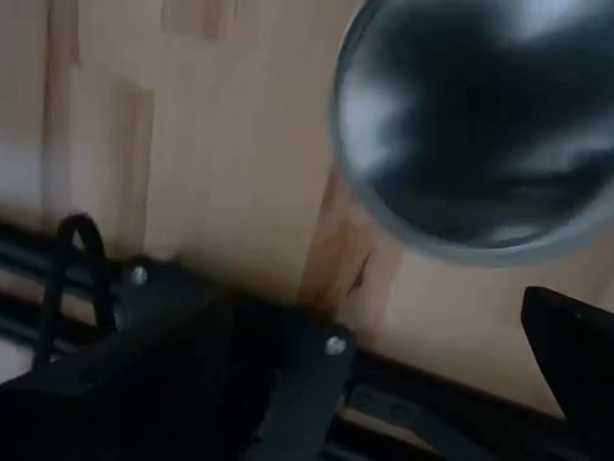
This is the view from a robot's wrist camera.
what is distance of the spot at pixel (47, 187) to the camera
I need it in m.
0.255 m

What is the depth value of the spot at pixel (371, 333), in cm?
23.7 cm

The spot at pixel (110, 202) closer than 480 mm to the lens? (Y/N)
Y

